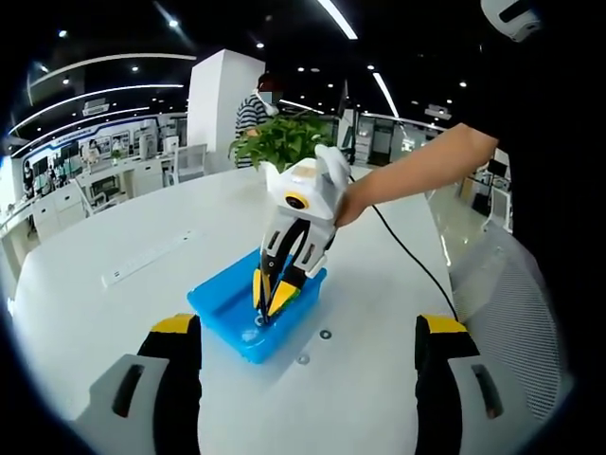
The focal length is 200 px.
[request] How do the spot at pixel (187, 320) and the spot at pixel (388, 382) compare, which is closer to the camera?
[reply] spot at pixel (187, 320)
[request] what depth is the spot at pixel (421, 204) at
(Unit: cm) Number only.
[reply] 86.4
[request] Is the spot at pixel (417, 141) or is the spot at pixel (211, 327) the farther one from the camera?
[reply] spot at pixel (417, 141)
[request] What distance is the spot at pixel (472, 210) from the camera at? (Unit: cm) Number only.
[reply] 366.6
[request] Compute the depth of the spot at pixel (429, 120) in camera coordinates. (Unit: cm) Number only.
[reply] 445.4
